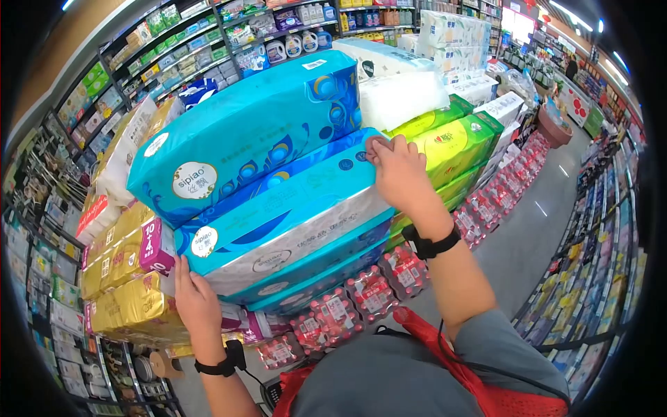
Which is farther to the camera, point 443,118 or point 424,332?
point 443,118

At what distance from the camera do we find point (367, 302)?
0.83 meters

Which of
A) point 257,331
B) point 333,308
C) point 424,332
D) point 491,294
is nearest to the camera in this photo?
point 491,294

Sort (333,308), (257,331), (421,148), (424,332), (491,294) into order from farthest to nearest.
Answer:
(333,308)
(257,331)
(421,148)
(424,332)
(491,294)

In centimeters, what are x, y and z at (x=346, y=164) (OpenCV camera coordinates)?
(3.7, -7.2, 42.4)

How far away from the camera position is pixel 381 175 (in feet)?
1.17

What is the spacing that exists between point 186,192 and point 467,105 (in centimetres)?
101.0

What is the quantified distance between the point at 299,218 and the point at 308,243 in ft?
0.31

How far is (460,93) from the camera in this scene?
819mm

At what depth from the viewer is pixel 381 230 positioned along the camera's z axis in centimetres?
58.1

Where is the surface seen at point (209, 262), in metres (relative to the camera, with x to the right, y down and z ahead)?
(-0.229, 0.120, 0.356)

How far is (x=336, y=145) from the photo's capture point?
457 mm

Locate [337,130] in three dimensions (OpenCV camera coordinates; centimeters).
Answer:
(2.2, -15.3, 45.1)

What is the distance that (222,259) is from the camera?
1.169 feet

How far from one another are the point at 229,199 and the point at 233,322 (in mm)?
374

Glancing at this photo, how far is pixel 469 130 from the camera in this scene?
2.025ft

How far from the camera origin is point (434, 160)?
0.56 metres

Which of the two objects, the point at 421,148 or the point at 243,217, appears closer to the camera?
the point at 243,217

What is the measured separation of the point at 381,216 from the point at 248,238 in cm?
32.3

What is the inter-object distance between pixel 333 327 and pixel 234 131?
82.1 centimetres

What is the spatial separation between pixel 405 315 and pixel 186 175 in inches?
26.43

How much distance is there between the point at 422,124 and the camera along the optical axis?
648 mm

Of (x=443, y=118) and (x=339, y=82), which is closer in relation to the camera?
(x=339, y=82)
